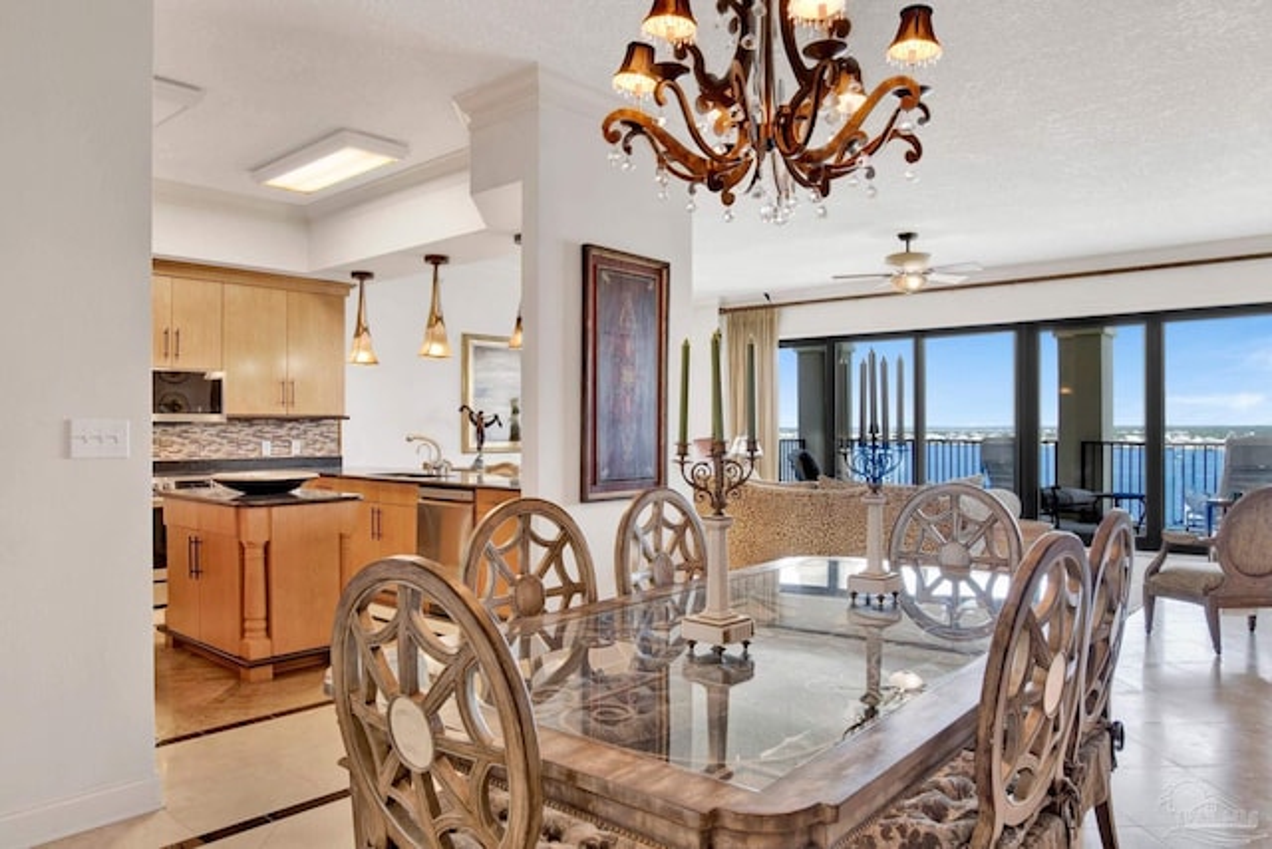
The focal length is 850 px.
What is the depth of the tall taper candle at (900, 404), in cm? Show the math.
Edge pixels: (900, 356), (899, 440)
Physical span ≈ 23.2 cm
Span in pixels = √((900 − 899)² + (440 − 356)²) = 84 px
Depth = focal length × physical span / span in pixels = 850 × 23.2 / 84 = 234.8 cm
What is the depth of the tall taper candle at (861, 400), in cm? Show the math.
Edge pixels: (863, 358), (861, 441)
Physical span ≈ 23.9 cm
Span in pixels = √((863 − 861)² + (441 − 358)²) = 83 px
Depth = focal length × physical span / span in pixels = 850 × 23.9 / 83 = 244.8 cm
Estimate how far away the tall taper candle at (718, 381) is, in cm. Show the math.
Edge pixels: (715, 332), (718, 443)
Physical span ≈ 23.5 cm
Span in pixels = √((718 − 715)² + (443 − 332)²) = 111 px
Depth = focal length × physical span / span in pixels = 850 × 23.5 / 111 = 180.0 cm
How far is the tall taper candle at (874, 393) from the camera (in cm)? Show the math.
Edge pixels: (872, 354), (872, 435)
Physical span ≈ 22.9 cm
Span in pixels = 435 − 354 = 81 px
Depth = focal length × physical span / span in pixels = 850 × 22.9 / 81 = 240.3 cm
